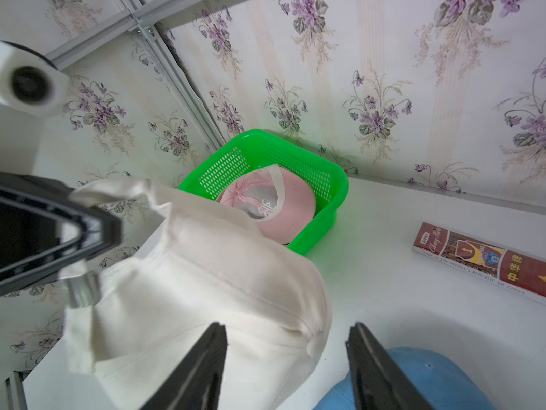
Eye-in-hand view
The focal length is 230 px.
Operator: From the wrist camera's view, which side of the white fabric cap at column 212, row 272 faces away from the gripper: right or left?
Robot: Left
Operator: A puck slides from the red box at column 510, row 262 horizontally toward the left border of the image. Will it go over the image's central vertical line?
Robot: Yes
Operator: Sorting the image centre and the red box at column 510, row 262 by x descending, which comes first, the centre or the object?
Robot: The object
